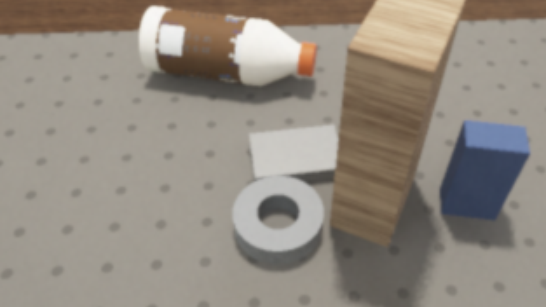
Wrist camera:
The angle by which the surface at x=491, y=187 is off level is 90°.
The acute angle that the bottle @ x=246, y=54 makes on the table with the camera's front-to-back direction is 76°.
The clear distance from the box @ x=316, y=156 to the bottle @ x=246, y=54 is 0.056 m.
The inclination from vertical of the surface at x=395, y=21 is 90°.
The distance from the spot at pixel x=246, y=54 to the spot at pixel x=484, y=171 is 0.227 m.
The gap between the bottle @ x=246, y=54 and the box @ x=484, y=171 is 0.153 m.
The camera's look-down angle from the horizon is 49°.
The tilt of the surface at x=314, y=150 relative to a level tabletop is 0°.
